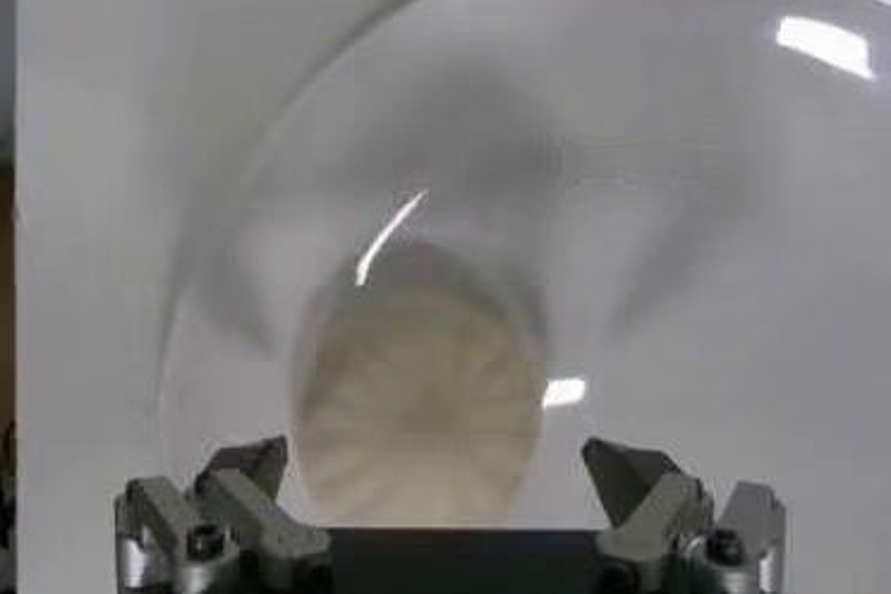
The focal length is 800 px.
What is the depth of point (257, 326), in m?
0.26
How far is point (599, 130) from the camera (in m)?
0.27
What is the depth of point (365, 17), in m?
0.27
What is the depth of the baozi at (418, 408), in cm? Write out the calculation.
Real size ≈ 8.4 cm
Edges: (298, 408), (540, 408)
Apparent size = 540 - 298 = 242 px
Distance from the camera = focal length · real size / apparent size = 800 · 8.4 / 242 = 27.8 cm
